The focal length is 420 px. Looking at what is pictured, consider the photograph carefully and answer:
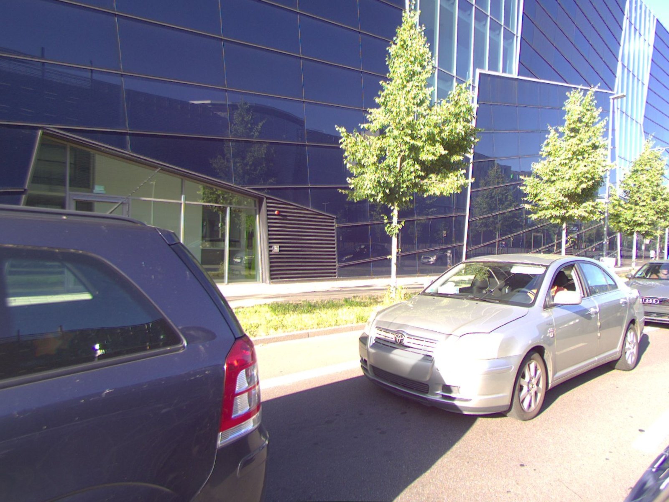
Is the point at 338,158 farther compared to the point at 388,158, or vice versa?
the point at 338,158

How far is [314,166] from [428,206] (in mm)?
6152

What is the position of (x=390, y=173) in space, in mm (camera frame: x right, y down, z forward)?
(1442, -1899, 10545)

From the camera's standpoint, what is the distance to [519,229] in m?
22.9

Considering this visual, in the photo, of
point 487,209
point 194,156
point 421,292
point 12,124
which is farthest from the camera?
point 487,209

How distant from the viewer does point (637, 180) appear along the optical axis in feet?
75.2

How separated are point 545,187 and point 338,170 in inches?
311

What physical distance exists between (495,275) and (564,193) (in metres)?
13.0

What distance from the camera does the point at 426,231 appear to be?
57.8 feet

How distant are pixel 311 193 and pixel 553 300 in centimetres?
1012

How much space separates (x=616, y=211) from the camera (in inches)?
912

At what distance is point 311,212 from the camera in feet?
45.6

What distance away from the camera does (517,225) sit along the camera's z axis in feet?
74.6

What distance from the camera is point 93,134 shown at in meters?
9.83

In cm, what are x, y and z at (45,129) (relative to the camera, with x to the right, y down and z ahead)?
(-638, -258, 926)

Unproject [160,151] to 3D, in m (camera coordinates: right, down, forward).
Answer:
(-4.48, -2.47, 10.76)

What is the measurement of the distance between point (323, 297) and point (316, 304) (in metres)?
1.05

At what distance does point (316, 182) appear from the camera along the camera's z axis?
45.7 ft

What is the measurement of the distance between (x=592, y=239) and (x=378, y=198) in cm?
2607

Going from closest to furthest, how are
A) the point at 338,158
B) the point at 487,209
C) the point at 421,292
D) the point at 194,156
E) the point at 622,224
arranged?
the point at 421,292 → the point at 194,156 → the point at 338,158 → the point at 487,209 → the point at 622,224

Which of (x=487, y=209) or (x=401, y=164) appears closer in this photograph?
(x=401, y=164)

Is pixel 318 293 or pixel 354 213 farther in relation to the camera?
pixel 354 213

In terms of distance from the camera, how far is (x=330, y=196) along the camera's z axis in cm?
1434
